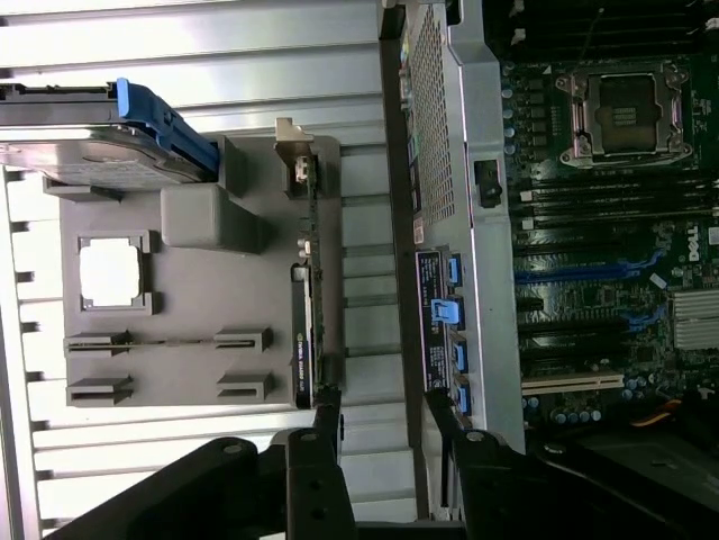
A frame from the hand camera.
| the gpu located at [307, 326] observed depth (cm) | 27.1 |
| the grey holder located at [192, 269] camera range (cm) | 34.3 |
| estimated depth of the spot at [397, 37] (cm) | 32.8 |
